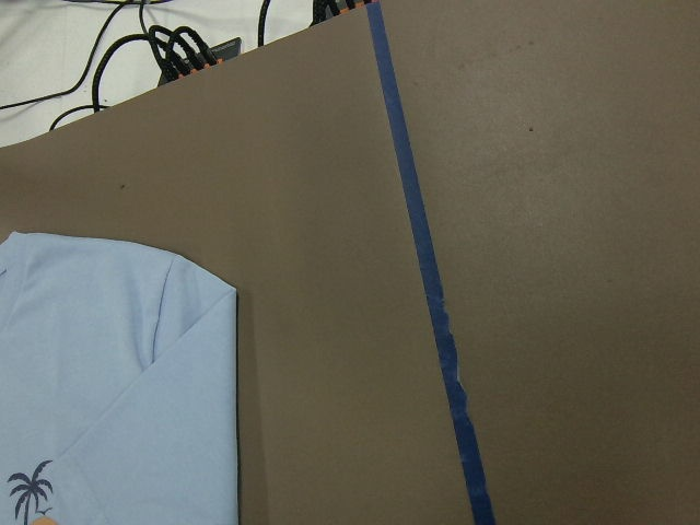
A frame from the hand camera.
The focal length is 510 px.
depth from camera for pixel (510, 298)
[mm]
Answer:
276 millimetres
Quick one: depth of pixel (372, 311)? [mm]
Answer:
298 millimetres
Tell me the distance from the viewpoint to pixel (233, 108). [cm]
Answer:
37.4 centimetres
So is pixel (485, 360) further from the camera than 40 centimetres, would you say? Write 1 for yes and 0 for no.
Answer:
0
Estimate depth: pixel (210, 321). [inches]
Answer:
12.6 inches
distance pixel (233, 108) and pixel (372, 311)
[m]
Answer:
0.190 metres
